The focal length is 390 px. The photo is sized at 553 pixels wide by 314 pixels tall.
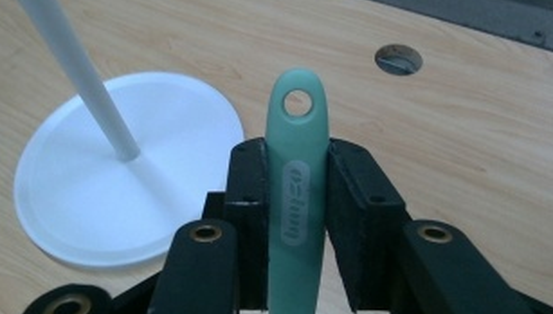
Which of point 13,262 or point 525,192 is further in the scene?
point 525,192

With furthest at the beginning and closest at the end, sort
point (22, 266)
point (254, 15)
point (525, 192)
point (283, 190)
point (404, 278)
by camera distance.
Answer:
point (254, 15)
point (525, 192)
point (22, 266)
point (283, 190)
point (404, 278)

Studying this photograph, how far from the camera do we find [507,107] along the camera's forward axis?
377 millimetres

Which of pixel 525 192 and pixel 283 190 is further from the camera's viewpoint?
pixel 525 192

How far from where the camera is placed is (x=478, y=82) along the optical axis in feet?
1.30

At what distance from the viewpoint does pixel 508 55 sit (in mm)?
418

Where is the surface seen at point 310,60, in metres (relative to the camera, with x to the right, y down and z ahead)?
(0.037, -0.104, 0.422)

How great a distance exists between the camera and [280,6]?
481 millimetres

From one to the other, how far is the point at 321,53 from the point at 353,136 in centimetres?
11.8

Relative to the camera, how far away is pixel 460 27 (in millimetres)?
445

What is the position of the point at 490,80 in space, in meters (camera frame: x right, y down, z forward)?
(0.215, -0.077, 0.397)

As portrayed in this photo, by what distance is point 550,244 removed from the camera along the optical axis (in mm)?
299

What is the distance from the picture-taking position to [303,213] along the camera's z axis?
11.0 centimetres

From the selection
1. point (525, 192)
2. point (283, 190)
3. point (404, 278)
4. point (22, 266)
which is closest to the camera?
point (404, 278)

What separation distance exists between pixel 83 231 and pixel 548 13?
1638 millimetres

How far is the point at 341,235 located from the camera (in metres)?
0.09

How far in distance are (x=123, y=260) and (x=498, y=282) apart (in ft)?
0.92

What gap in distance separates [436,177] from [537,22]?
4.475 feet

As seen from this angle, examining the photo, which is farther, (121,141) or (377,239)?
(121,141)

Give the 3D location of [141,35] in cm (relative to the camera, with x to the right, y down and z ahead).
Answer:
(-16.2, -14.6, 45.9)

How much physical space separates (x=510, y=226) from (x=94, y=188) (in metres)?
0.34

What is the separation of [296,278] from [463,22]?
4.917 feet

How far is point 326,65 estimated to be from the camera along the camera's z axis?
0.42m
